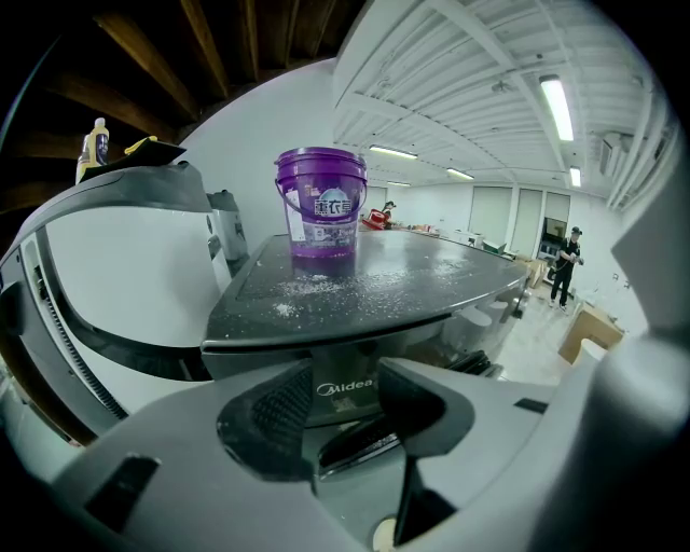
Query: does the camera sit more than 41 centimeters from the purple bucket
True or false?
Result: False
